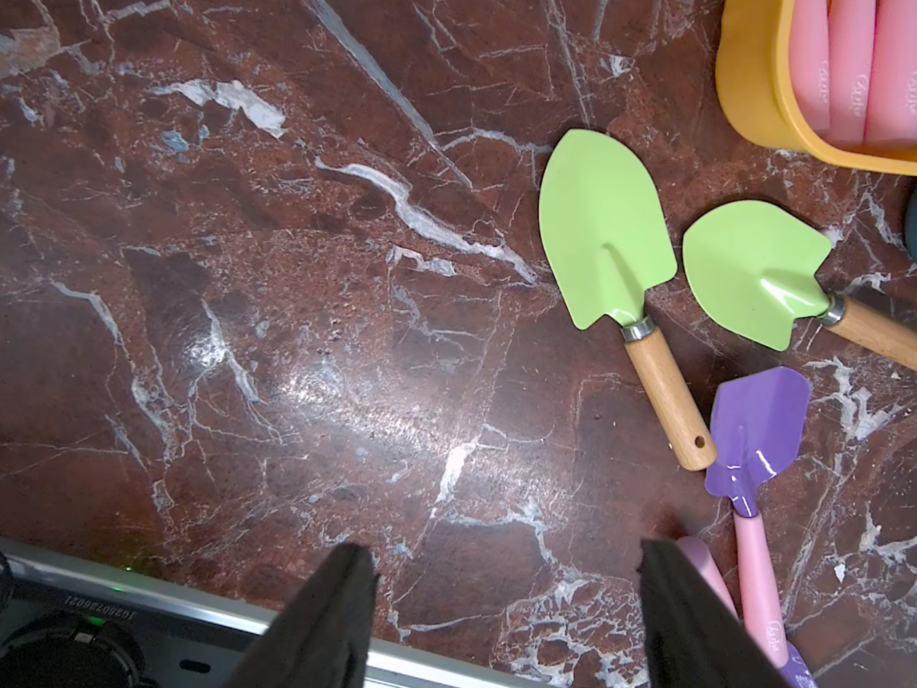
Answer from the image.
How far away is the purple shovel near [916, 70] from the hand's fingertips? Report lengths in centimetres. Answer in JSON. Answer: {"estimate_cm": 30.9}
